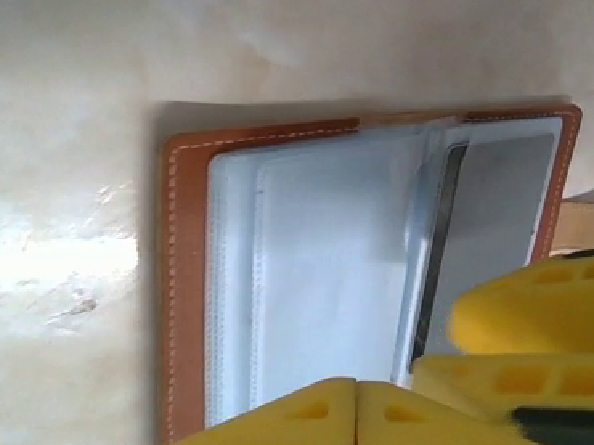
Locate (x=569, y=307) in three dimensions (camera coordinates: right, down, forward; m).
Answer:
(0.069, 0.022, 0.156)

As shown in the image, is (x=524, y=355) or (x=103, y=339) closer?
(x=524, y=355)

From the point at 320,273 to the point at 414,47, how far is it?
7.2 cm

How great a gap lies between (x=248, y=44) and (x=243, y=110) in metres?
0.017

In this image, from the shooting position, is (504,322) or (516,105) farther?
(516,105)

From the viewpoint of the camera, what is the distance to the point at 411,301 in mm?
210

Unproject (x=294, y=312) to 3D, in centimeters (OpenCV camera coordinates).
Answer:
(0.0, 2.6, 18.6)

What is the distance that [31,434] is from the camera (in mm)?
171

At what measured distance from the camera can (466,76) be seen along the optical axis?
0.194m

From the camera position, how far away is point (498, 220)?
21.8cm

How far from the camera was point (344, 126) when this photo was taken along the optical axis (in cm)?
17.5

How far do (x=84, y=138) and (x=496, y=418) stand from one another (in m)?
0.105

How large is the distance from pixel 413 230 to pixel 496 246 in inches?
1.68

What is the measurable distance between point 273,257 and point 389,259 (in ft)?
0.139

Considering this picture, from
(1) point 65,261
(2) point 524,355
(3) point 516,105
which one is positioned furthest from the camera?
(3) point 516,105

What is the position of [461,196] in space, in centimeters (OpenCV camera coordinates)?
(5.4, -0.8, 20.3)

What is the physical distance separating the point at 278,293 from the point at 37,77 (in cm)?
8.4

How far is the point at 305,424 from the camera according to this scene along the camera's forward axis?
0.078 meters

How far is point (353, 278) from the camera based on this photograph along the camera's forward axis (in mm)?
193

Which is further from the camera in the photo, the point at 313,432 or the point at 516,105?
the point at 516,105

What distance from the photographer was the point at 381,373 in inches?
8.54

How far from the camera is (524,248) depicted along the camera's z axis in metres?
0.232

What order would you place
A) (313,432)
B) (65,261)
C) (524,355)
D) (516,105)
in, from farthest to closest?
1. (516,105)
2. (65,261)
3. (524,355)
4. (313,432)
